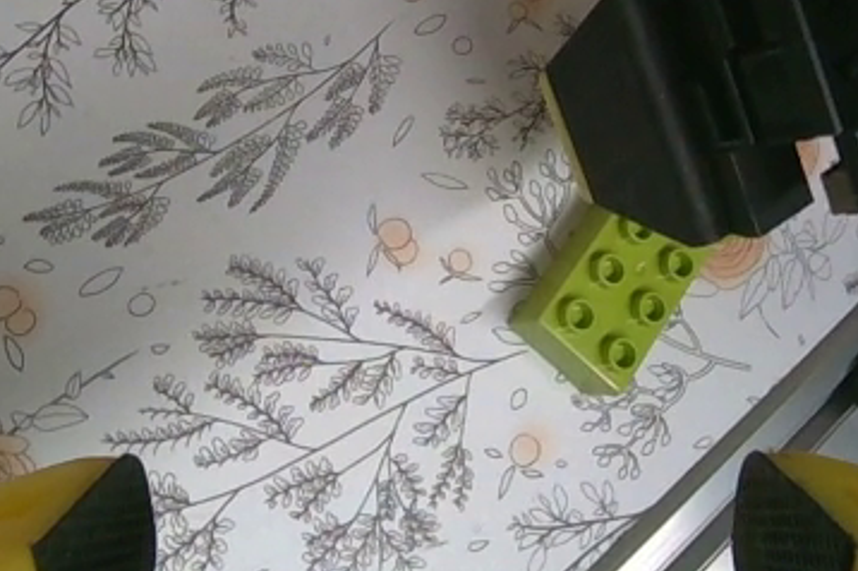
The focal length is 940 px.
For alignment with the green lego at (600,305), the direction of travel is right.
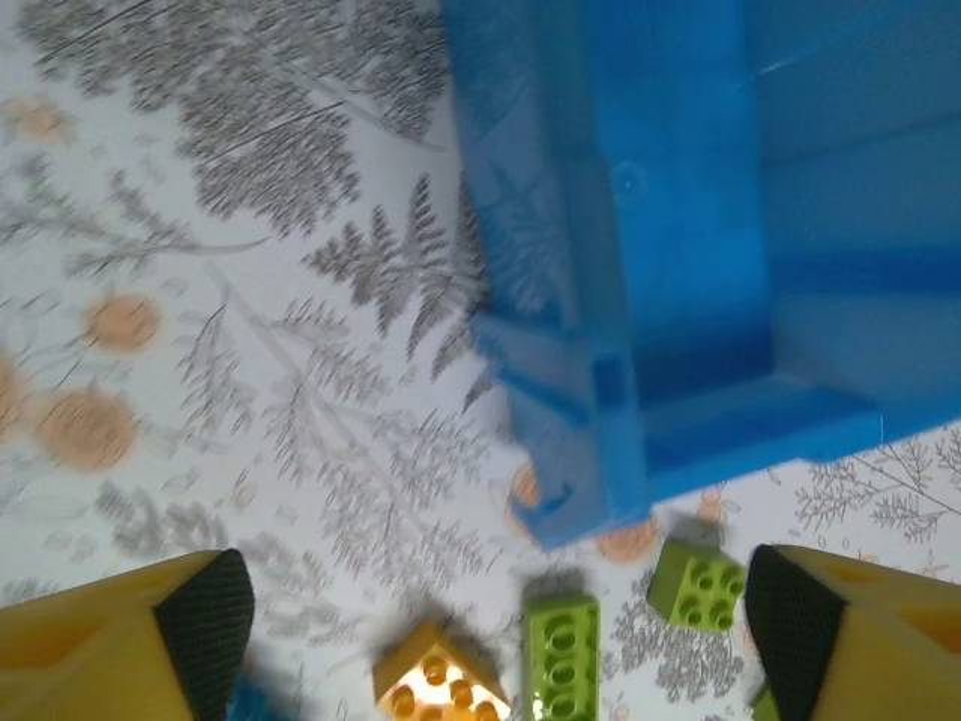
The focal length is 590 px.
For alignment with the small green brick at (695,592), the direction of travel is right.
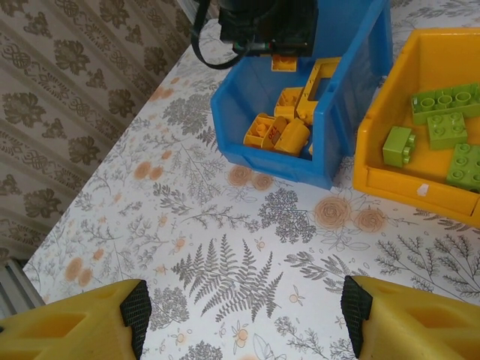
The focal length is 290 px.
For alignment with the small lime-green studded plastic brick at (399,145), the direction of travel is right.
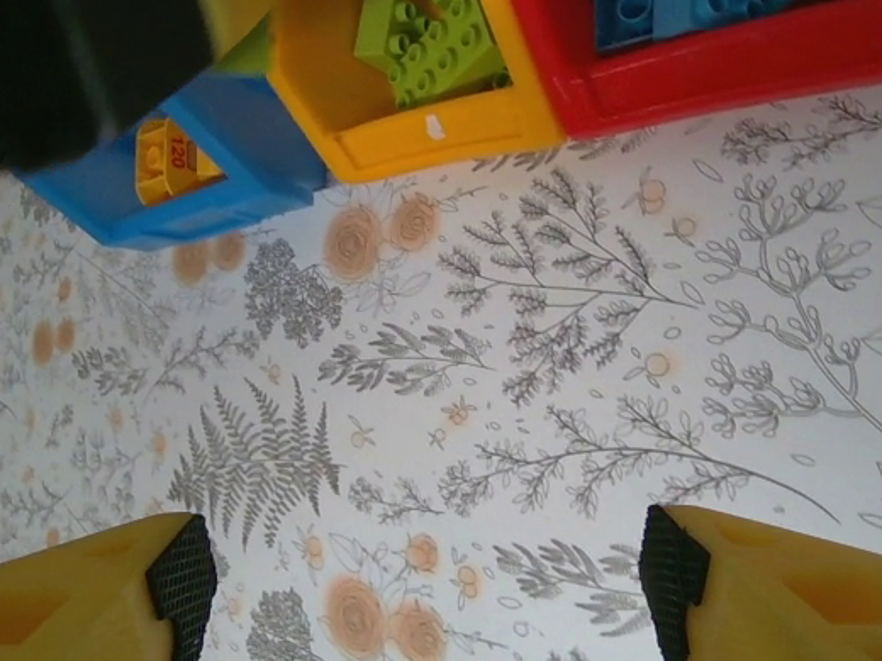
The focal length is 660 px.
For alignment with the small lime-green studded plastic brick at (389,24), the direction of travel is left.
